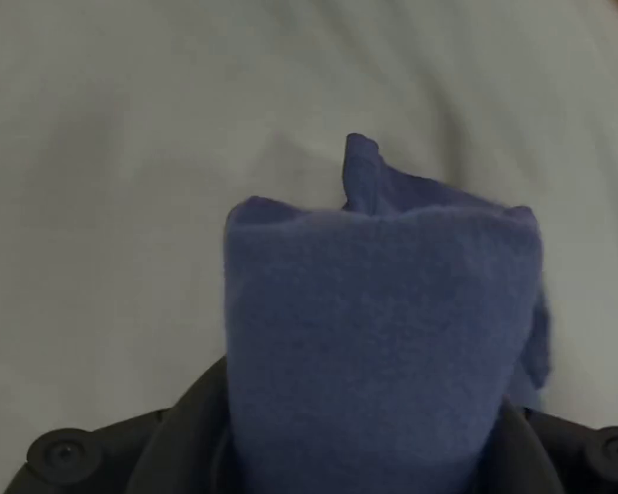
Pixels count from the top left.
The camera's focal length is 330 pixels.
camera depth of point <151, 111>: 7.7 inches.
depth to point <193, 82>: 8.0 inches.
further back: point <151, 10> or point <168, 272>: Point <151, 10>.
